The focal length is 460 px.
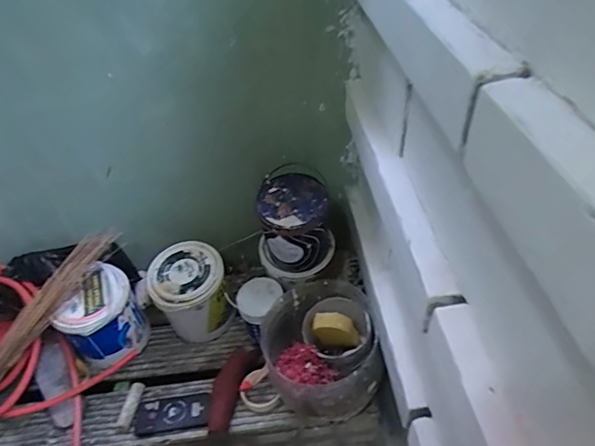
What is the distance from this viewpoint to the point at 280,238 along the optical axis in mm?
944

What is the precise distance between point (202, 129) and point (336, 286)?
587 millimetres

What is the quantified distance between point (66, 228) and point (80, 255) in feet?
1.042

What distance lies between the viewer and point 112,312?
99.9 cm

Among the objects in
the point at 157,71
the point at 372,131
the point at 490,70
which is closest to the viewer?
the point at 490,70

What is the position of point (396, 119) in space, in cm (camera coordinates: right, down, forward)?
(15.6, -16.3, 72.1)

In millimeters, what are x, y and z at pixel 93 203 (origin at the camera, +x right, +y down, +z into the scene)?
(-547, -52, 1225)

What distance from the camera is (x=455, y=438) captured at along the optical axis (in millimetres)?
683

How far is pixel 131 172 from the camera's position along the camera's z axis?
48.06 inches

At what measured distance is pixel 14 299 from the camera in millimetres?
1236

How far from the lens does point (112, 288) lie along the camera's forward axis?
3.305 ft

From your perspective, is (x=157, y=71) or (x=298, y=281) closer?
(x=157, y=71)

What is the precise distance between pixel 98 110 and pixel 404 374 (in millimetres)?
773

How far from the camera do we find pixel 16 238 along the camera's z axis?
1196mm

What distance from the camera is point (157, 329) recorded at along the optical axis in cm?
117.2

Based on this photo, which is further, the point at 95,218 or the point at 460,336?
the point at 95,218

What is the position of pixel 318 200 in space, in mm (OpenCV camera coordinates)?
(42, -46, 934)

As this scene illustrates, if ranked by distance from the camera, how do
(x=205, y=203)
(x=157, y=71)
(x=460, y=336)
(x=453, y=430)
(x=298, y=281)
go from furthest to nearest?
(x=205, y=203), (x=298, y=281), (x=157, y=71), (x=453, y=430), (x=460, y=336)

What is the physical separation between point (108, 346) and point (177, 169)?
525mm

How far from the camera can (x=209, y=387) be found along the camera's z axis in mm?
1047

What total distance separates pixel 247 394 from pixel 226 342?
166 mm

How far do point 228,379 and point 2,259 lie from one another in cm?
70.2

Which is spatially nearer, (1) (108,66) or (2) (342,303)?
(1) (108,66)
